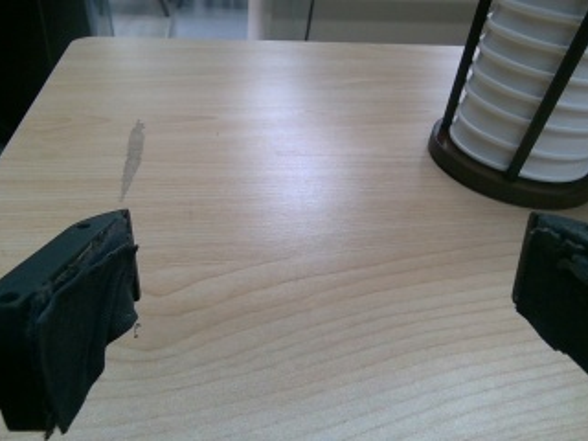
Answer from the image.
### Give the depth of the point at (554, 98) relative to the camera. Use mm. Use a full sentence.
In camera coordinates, the point at (554, 98) has a depth of 200 mm.

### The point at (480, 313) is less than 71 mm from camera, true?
no

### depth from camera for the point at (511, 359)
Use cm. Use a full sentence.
The point at (511, 359) sits 15.5 cm from the camera.

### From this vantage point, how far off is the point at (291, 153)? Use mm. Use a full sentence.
The range from the camera to the point at (291, 153) is 258 mm.

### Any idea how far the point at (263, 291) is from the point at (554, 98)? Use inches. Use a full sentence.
The real-world distance between the point at (263, 291) and the point at (554, 98) is approximately 6.8 in.

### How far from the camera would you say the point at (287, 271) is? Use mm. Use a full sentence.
In this image, the depth of the point at (287, 271) is roughly 179 mm.

